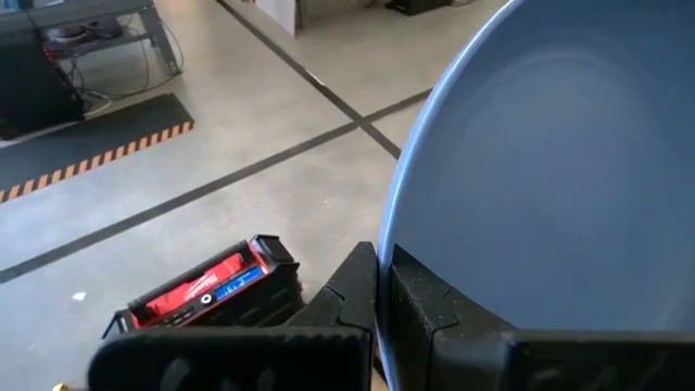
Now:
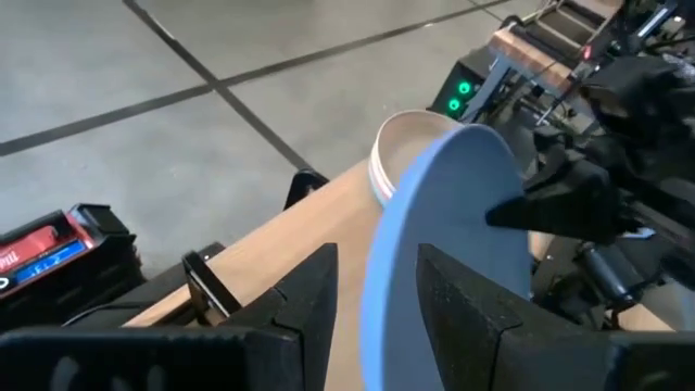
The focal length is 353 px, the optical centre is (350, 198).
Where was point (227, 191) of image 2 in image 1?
[373, 221]
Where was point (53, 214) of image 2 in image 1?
[240, 243]
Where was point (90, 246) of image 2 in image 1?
[265, 271]
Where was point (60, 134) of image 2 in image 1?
[241, 175]
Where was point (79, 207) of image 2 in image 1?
[257, 238]
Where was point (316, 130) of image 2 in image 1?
hidden
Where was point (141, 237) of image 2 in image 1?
[302, 264]
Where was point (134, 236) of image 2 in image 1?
[297, 264]
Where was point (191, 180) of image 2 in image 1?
[341, 211]
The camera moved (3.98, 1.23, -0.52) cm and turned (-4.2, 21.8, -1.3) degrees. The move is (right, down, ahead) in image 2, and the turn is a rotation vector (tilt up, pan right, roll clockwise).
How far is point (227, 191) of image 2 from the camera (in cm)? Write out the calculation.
Match in image 1: (373, 221)
Lens distortion: small
Corrected for the turn = (373, 221) rotated by (4.2, -21.8, 1.3) degrees = (235, 194)
Disparity in x = 235 - 227 = 8 px, too small to triangulate
Estimated depth ~ 158.5 cm
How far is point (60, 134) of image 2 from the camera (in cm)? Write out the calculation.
Match in image 1: (241, 175)
Lens distortion: small
Corrected for the turn = (241, 175) rotated by (4.2, -21.8, 1.3) degrees = (64, 135)
Disparity in x = 64 - 60 = 4 px, too small to triangulate
Estimated depth ~ 152.3 cm
